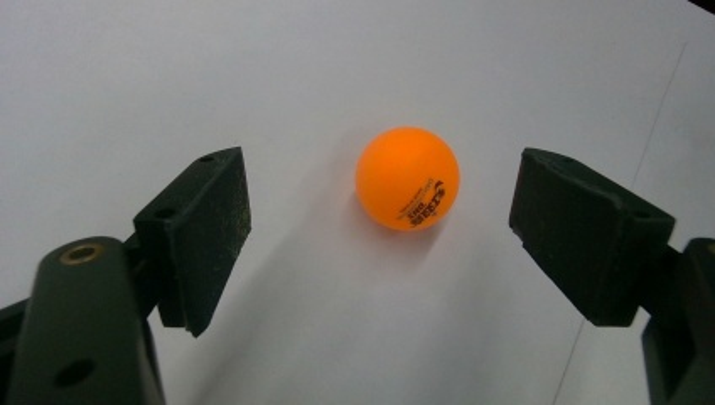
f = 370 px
- distance camera to the table at (302, 90): 18.0 centimeters
- the point at (623, 306) observed depth: 7.9 centimeters
- proximity winner the point at (398, 132) vs the point at (144, 22): the point at (398, 132)
- measured distance the point at (577, 326) to the table at (302, 90): 16.2 centimeters
- nearer to lens (the point at (678, 41) / the point at (370, 316)): the point at (370, 316)
- the point at (577, 326) depth from viewpoint: 15.1 centimeters
- Distance (the point at (144, 22), the point at (255, 184)): 10.9 centimeters
- the point at (255, 184) range from camera: 15.2 centimeters
